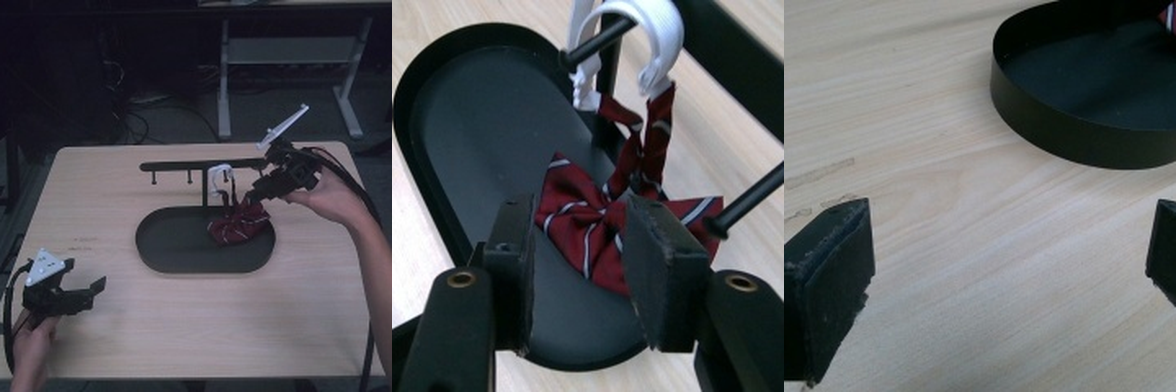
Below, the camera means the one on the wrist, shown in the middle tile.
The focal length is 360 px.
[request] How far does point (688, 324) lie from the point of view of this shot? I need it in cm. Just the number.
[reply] 7.6
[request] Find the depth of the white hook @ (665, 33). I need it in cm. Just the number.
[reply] 11.6
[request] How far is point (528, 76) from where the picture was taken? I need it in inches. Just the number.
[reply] 12.6
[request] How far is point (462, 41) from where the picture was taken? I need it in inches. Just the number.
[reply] 12.4
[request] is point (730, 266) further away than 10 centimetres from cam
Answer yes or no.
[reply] yes
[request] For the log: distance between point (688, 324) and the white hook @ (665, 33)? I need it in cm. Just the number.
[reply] 8.8
